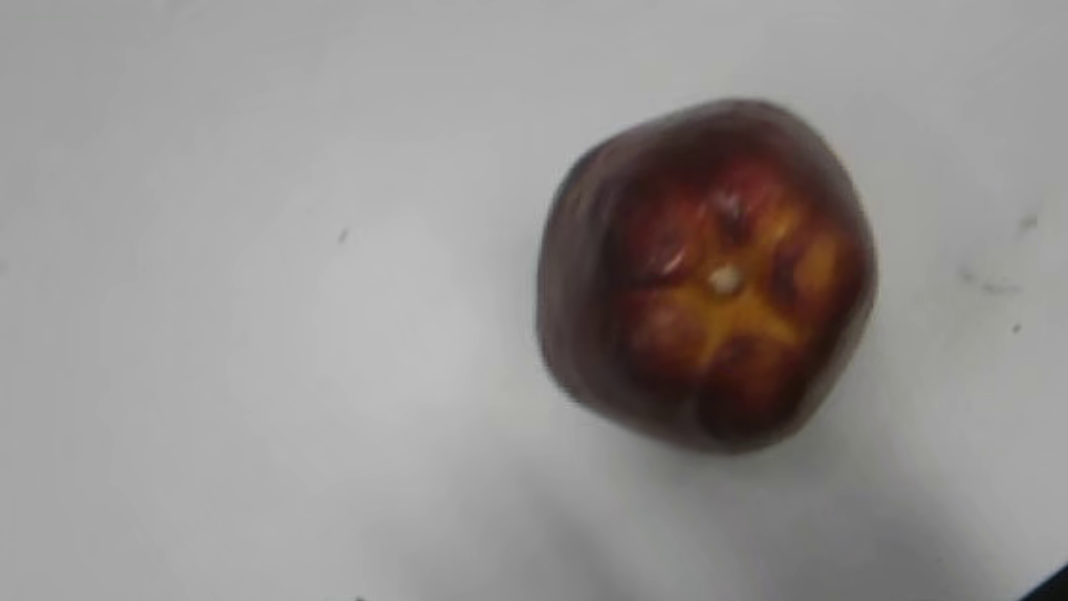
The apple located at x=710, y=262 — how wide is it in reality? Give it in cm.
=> Somewhere near 6.7 cm.
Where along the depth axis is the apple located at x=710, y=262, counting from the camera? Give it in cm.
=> 15.9 cm.
